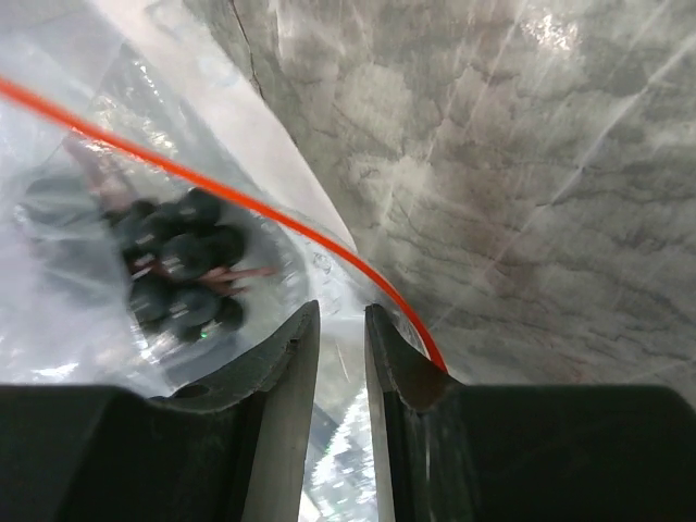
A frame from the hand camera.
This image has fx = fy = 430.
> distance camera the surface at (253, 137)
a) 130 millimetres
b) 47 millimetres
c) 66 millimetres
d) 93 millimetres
a) 130 millimetres
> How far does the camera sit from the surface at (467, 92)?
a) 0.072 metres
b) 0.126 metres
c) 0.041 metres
a) 0.072 metres
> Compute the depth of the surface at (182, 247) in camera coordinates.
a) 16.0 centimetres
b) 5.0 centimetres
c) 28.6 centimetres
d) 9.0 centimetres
a) 16.0 centimetres
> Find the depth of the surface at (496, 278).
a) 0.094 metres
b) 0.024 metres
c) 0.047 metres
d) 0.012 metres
a) 0.094 metres
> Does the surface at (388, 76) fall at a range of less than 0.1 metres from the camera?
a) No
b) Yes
b) Yes
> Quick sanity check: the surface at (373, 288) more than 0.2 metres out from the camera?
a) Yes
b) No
b) No
